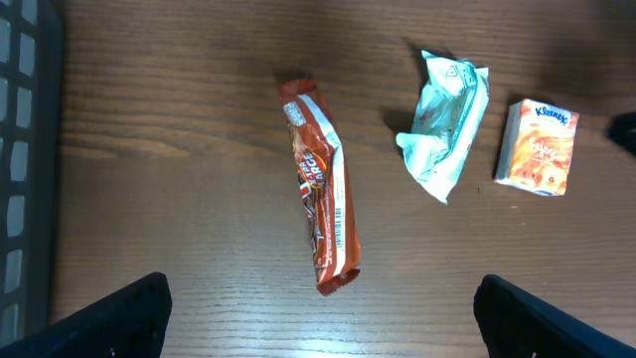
Between the small orange packet located at x=538, y=145 and the teal packet located at x=453, y=98, the one farther from the gripper's fingertips is the small orange packet.
The teal packet located at x=453, y=98, compared to the brown snack bar, appears on the right side in the image.
